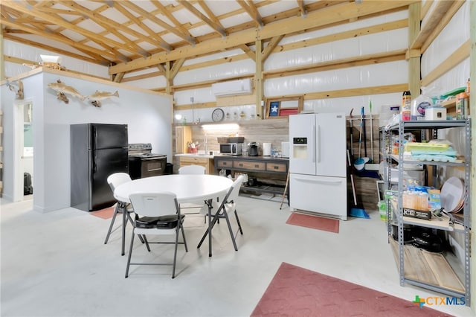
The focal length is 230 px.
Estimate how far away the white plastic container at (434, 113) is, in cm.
189.6
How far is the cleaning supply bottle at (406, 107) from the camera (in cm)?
212.7
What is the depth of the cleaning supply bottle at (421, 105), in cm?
212.3
